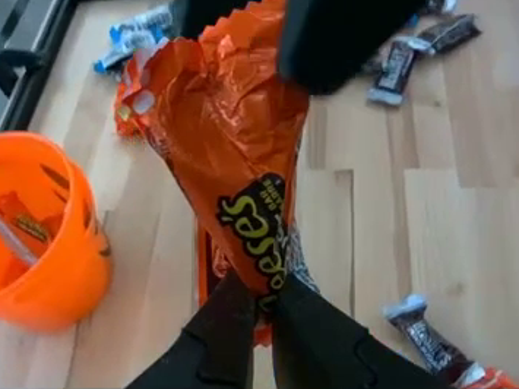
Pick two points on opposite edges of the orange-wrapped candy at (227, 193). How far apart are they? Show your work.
True span ≈ 4.8 cm
Opposite edges: (197, 39), (246, 284)
Span in pixels = √((246 - 197)² + (284 - 39)²) = 250 px
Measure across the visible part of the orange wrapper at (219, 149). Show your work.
True span ≈ 4.9 cm
Opposite edges: (197, 39), (248, 289)
Span in pixels = √((248 - 197)² + (289 - 39)²) = 255 px
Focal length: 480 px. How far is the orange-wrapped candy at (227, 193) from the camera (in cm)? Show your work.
Distance = focal length × true span / span in pixels = 480 × 4.8 / 250 = 9.2 cm
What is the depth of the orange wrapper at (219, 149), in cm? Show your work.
Distance = focal length × true span / span in pixels = 480 × 4.9 / 255 = 9.2 cm
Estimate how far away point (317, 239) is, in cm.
40.3
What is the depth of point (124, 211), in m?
0.457
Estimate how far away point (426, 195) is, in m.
0.403
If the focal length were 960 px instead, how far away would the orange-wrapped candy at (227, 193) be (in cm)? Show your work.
Distance = focal length × true span / span in pixels = 960 × 4.8 / 250 = 18.4 cm
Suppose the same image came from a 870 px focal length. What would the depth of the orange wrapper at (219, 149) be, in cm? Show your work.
Distance = focal length × true span / span in pixels = 870 × 4.9 / 255 = 16.7 cm
